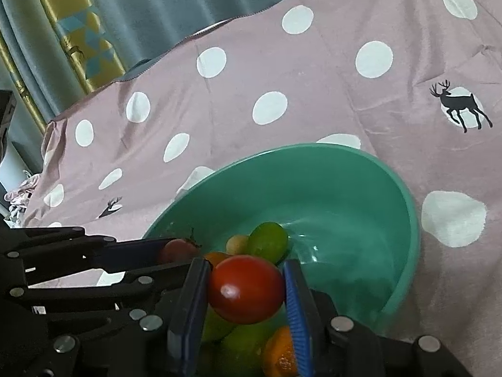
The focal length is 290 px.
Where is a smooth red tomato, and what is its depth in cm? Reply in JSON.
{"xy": [246, 292], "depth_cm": 10.3}
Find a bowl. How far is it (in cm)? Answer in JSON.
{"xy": [347, 212], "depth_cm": 23.5}
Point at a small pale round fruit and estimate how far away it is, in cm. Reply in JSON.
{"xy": [238, 243], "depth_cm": 26.5}
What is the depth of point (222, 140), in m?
0.507
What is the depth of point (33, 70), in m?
0.852
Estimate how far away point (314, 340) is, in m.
0.072
